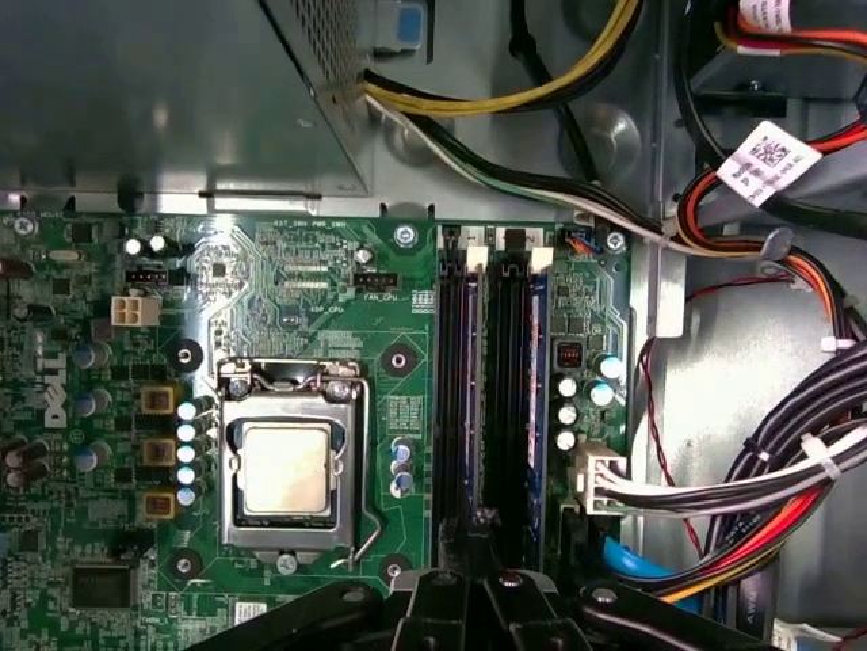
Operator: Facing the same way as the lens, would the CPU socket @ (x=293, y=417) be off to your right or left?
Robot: left
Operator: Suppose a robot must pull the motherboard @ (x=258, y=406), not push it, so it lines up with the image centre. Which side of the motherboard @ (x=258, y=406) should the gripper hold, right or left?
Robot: right
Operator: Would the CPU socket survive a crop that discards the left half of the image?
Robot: no
